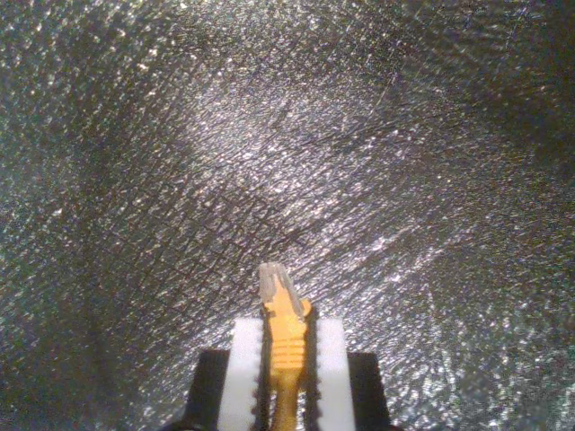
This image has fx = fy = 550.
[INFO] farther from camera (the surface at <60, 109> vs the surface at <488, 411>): The surface at <488, 411>.
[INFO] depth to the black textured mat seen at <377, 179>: 11.8 inches.
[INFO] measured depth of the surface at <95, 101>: 10.8 inches.
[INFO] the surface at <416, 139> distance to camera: 11.9 inches.
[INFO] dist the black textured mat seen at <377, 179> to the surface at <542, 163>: 3.8 inches.
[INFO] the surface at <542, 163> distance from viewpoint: 12.3 inches.
